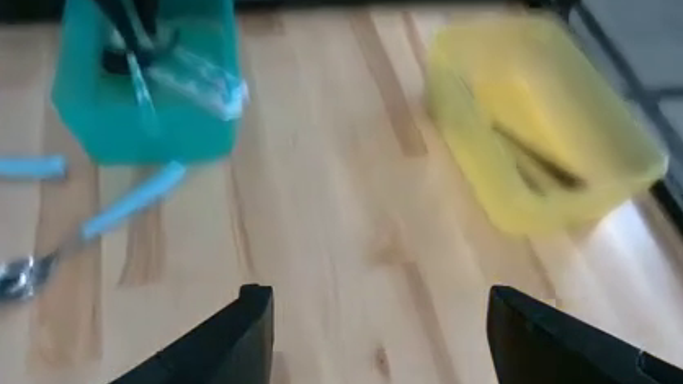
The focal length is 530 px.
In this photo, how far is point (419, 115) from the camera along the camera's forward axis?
48.3 centimetres

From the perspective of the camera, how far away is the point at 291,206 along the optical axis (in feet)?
1.333

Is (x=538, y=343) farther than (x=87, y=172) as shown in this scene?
No

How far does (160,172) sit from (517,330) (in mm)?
353

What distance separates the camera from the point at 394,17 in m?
0.565

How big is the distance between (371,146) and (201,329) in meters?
0.379

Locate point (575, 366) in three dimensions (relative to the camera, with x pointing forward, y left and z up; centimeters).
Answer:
(7.5, -3.4, -2.5)

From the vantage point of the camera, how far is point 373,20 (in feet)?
1.832

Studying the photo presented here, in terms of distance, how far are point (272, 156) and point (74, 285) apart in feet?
0.569

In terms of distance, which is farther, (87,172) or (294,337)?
(87,172)

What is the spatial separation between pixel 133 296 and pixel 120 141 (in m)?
0.114

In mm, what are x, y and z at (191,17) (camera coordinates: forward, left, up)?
(510, 140, 164)

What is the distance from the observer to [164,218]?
0.386 m

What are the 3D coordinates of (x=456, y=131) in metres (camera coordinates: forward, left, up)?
(0.448, -0.096, 0.050)

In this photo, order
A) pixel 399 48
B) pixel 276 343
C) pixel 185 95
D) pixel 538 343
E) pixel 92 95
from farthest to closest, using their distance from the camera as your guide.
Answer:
pixel 399 48 → pixel 92 95 → pixel 185 95 → pixel 276 343 → pixel 538 343

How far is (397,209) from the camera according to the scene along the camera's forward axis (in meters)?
0.417

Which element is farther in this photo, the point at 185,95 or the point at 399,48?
the point at 399,48

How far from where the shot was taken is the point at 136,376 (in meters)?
0.067

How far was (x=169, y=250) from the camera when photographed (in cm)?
37.1

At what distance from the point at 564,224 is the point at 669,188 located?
4.40 inches

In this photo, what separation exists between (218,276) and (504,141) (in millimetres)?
275

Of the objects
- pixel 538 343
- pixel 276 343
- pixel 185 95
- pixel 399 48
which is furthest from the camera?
pixel 399 48

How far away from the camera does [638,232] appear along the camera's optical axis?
433 millimetres
